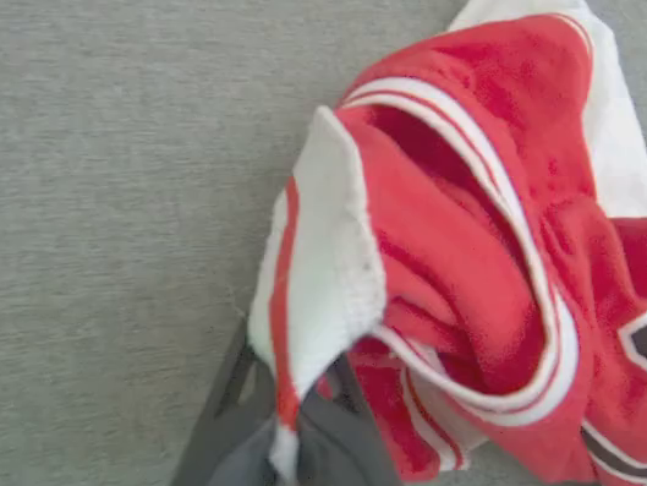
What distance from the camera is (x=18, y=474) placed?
0.141m

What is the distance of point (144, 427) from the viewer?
0.155 meters

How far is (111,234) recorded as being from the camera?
166 millimetres

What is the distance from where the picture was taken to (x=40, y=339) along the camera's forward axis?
0.496ft

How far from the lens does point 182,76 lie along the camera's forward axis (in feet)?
0.625

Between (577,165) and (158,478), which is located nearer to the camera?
(158,478)

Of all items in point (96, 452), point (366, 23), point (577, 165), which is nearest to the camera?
point (96, 452)

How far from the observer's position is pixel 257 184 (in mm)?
188

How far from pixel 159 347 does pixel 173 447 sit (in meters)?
0.028

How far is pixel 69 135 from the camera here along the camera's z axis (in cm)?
17.1

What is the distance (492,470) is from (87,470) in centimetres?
12.5

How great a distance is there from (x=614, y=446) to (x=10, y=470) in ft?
0.482

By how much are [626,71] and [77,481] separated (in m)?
0.269

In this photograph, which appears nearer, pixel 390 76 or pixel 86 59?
pixel 390 76

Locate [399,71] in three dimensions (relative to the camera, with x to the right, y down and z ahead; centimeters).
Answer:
(1.9, -4.3, 15.3)

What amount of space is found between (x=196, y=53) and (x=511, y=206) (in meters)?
0.116

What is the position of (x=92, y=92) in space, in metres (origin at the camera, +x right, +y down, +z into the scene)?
(-0.070, -0.046, 0.177)

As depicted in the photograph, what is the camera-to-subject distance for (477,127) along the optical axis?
142mm

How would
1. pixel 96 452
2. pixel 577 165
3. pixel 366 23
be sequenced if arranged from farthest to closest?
pixel 366 23
pixel 577 165
pixel 96 452

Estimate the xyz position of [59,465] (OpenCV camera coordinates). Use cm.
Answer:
(-6.8, 5.8, 14.5)

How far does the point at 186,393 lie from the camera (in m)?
0.162

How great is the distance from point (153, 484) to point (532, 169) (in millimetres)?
132
